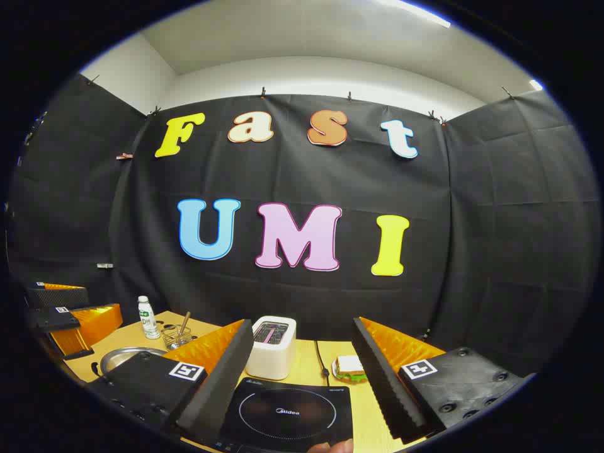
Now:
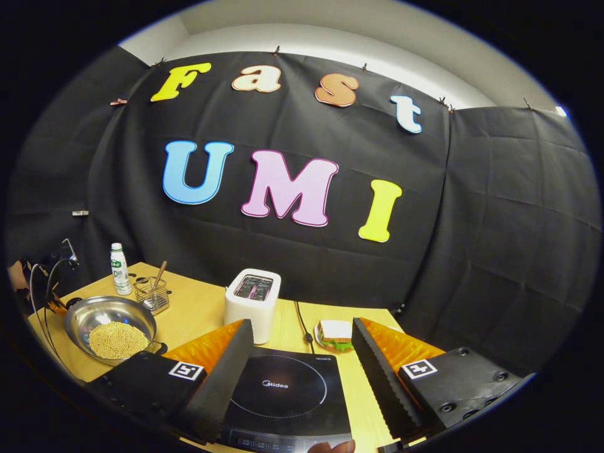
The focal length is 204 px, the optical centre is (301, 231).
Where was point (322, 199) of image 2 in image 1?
[331, 244]
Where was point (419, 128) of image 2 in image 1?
[415, 152]
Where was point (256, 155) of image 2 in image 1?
[261, 209]
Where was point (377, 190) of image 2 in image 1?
[384, 226]
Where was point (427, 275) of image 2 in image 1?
[448, 298]
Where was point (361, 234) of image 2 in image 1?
[374, 271]
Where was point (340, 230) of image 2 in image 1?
[352, 271]
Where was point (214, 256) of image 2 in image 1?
[234, 306]
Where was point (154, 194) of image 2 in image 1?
[173, 250]
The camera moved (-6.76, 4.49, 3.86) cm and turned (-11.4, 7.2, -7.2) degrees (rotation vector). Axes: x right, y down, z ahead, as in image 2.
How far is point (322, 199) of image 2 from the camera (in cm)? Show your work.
Match in image 1: (331, 244)
Lens distortion: small
Without the rotation = (331, 244) rotated by (11.4, -7.2, 7.2) degrees = (306, 205)
Disparity in x = 306 − 322 = -16 px
Pixels from centre = 306 − 301 = 5 px
Depth = (focal length × move right − pixels from centre × move ahead) ÷ disparity = (204 × (-6.76) − 5 × 3.86) ÷ (-16) = (-1379.04 − 19.3) ÷ (-16) = -1398.34 ÷ (-16) = 87.4 cm
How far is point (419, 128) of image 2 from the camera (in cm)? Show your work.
Match in image 1: (415, 152)
Lens distortion: too large to triangulate
Estimated depth ≈ 84.7 cm
